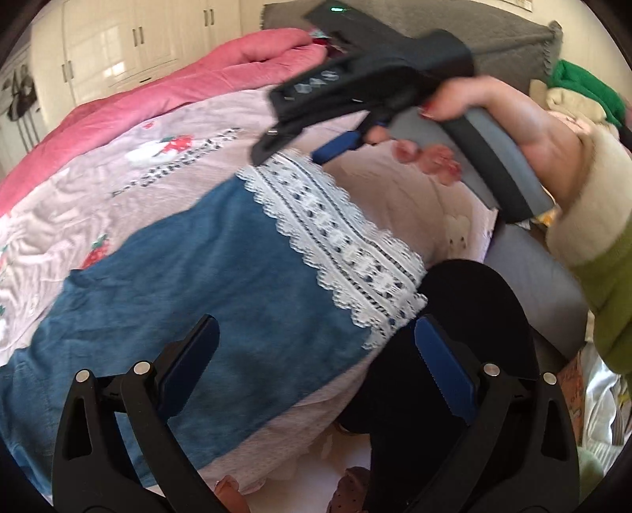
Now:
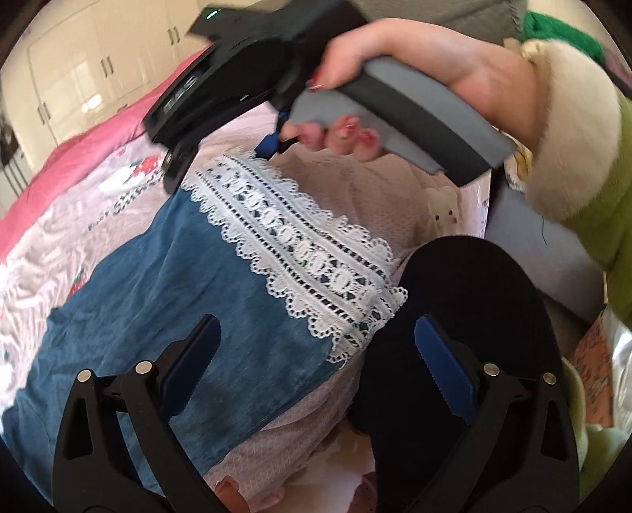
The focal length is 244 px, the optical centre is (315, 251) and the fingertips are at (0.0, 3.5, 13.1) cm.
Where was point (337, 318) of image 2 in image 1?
[376, 312]
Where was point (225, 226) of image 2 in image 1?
[281, 220]
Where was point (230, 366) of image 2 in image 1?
[278, 345]
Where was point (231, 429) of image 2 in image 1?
[276, 400]
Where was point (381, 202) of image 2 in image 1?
[410, 222]
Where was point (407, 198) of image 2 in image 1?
[430, 222]
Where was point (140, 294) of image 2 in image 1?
[188, 269]
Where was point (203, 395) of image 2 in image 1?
[248, 371]
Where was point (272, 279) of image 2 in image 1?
[323, 273]
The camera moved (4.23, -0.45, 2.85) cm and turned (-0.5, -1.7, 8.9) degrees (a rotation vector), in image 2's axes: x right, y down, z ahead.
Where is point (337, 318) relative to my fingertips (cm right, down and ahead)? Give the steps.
Same point in image 1: (376, 312)
Lens distortion: small
Without the rotation = (376, 312) rotated by (0.5, 1.7, -8.9) degrees = (392, 299)
Parallax in x = 392 - 337 = 55 px
Pixels from centre = 392 - 315 = 77 px
Depth = (focal length * move right - pixels from centre * move ahead) / parallax = (244 * 4.23 - 77 * 2.85) / 55 = (1032.12 - 219.45) / 55 = 812.67 / 55 = 14.8 cm
Right of the camera ≈ 1.3 cm
Down from the camera ≈ 4.2 cm
From the fingertips = (right, down, depth) - fingertips = (1.3, 4.2, 14.8) - (0.0, 3.5, 13.1) = (1.3, 0.7, 1.7) cm
Would closing now pinch that exact spot? maybe
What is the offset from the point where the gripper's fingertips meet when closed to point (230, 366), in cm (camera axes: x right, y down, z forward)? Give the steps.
Same point in image 1: (278, 345)
Lens distortion: too large to triangulate
Estimated depth ≈ 13.1 cm
Right of the camera ≈ -5.2 cm
Down from the camera ≈ 7.0 cm
From the fingertips = (right, down, depth) - fingertips = (-5.2, 7.0, 13.1) - (0.0, 3.5, 13.1) = (-5.2, 3.5, 0.0) cm
Would closing now pinch that exact spot? no
